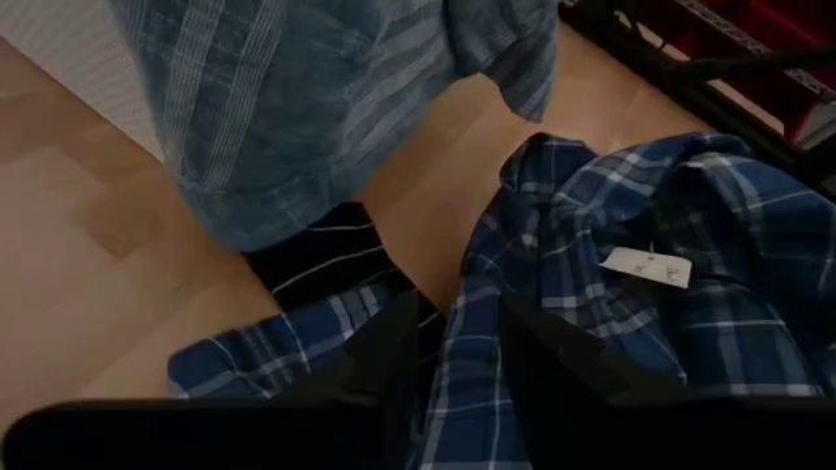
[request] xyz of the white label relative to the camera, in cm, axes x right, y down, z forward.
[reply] (11.3, 1.4, 19.6)
